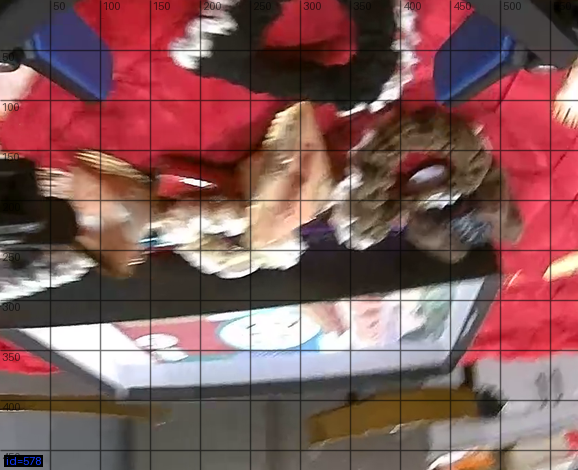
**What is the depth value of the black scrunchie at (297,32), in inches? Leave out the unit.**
6.6

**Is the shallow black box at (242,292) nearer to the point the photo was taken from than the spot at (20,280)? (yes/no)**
No

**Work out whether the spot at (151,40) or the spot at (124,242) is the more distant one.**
spot at (124,242)

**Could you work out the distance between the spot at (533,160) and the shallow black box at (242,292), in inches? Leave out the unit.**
6.7

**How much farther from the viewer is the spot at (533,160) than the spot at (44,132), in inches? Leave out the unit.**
1.4

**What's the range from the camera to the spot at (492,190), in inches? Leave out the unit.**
9.1

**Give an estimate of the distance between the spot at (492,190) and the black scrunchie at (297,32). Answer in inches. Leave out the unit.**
4.8

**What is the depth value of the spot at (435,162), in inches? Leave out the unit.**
9.3

